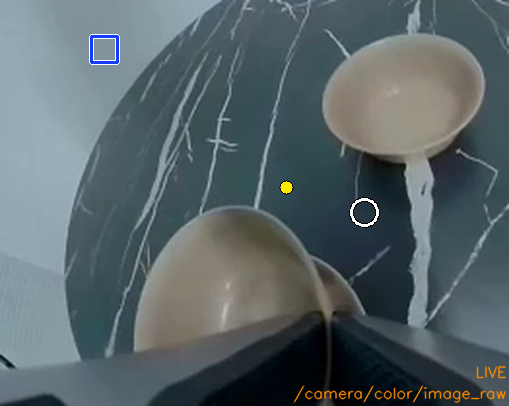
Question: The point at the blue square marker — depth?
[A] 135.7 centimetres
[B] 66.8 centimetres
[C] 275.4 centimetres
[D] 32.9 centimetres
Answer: [B] 66.8 centimetres

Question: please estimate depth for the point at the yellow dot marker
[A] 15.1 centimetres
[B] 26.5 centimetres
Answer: [B] 26.5 centimetres

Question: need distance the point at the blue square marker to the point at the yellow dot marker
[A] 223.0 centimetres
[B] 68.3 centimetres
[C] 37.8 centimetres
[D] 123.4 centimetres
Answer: [B] 68.3 centimetres

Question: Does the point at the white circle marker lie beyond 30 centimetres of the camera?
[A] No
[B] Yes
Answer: [A] No

